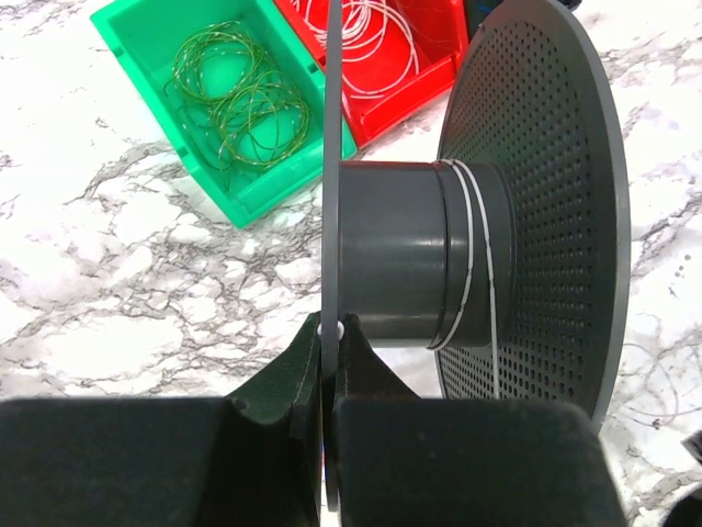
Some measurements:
What's the distance from my viewpoint to the spot at pixel 239,138 in m? Just the number.
0.386
Range to the spot at pixel 228,383 in m? Just the number.
0.375
Kindly provide the distance between the spot at pixel 656,482 and the spot at pixel 227,193. In m, please. Just the number.
0.449
How far is the spot at pixel 239,138 to the spot at pixel 228,383 in m? Just the number.
0.218
